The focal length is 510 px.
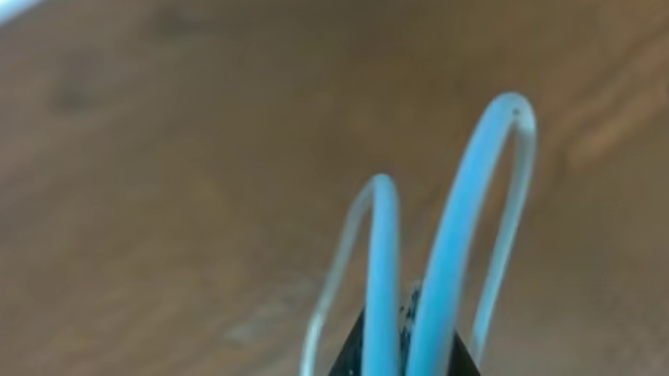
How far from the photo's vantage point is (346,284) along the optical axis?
14.14 inches

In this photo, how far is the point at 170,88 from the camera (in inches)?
15.47

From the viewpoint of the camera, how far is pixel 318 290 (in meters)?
0.361

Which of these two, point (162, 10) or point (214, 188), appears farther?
point (162, 10)

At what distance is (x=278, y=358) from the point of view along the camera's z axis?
0.357 meters

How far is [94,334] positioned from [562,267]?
328 mm

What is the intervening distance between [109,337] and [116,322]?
11mm

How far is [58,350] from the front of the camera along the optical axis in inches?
14.66

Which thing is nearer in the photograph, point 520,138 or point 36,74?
point 520,138

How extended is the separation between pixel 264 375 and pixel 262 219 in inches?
4.14

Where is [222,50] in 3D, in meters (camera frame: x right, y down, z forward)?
(-0.085, -0.106, 0.393)

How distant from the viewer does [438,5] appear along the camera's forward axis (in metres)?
0.383

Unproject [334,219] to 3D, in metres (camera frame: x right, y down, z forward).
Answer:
(0.001, 0.022, 0.367)

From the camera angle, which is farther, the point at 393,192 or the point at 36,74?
the point at 36,74

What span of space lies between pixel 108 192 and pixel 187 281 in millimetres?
88

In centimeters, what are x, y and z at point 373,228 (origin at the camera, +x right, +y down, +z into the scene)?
(2.9, 2.8, 36.1)

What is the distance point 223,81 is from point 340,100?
9.0 cm

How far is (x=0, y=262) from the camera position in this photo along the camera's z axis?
0.385 metres

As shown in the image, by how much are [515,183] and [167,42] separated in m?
0.284

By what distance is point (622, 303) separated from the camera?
339 millimetres

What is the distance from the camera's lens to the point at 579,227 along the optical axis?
34.9cm
